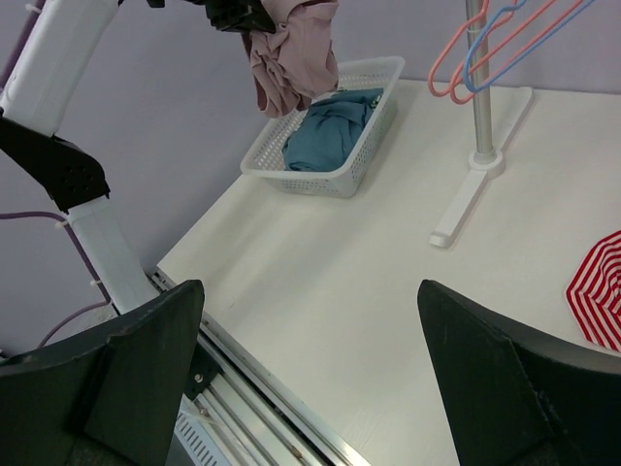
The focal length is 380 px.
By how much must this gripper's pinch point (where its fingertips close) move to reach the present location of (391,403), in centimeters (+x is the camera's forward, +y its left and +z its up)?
(34.2, -10.2, -19.6)

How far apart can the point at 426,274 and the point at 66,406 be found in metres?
0.56

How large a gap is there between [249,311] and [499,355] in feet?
2.05

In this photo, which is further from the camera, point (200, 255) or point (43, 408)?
point (200, 255)

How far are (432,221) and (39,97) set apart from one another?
55.7cm

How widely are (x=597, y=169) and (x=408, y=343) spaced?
38.6cm

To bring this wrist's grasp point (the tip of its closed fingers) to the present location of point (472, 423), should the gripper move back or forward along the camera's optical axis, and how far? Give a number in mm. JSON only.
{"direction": "back", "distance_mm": 49}

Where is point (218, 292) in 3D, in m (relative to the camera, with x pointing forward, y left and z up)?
(0.743, 0.187, -0.108)

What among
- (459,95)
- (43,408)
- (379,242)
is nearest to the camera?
(43,408)

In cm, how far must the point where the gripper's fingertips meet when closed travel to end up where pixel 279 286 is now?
54.5

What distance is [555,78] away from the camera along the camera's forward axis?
0.68m

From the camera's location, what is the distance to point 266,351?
2.023 ft

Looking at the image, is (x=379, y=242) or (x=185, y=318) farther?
(x=379, y=242)

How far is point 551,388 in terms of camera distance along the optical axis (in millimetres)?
67

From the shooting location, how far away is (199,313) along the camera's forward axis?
14.6 centimetres

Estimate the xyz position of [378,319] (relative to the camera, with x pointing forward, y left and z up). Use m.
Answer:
(0.568, -0.097, -0.124)

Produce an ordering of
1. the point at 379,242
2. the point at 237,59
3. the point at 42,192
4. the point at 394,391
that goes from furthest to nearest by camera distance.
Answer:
the point at 237,59, the point at 42,192, the point at 379,242, the point at 394,391

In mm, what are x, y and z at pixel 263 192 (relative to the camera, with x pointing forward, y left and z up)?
(873, 117, 102)

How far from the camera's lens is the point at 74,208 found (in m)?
0.47

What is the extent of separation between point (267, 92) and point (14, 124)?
0.37 metres

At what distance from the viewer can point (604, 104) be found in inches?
24.61

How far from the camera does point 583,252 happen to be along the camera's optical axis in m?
0.50

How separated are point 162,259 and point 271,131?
1.348 ft

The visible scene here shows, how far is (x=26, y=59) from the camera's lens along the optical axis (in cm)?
39.2

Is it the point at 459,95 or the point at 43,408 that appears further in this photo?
the point at 459,95

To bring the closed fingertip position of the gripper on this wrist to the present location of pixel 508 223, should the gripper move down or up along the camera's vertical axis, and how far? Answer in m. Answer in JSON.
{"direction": "up", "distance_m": 0.040}

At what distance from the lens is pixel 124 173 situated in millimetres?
805
